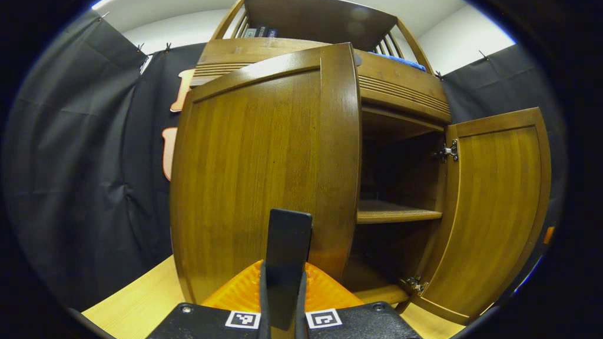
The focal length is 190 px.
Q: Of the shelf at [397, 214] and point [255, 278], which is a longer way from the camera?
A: The shelf at [397, 214], by depth.
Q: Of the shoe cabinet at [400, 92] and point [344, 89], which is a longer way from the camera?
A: The shoe cabinet at [400, 92], by depth.
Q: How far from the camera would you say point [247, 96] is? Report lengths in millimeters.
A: Around 199 mm.
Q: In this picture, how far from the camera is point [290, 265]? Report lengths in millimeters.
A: Maybe 113 mm.
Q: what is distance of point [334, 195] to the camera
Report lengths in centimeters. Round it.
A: Point [334, 195] sits about 15 cm away.
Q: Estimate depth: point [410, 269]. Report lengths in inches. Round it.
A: Around 16 in.
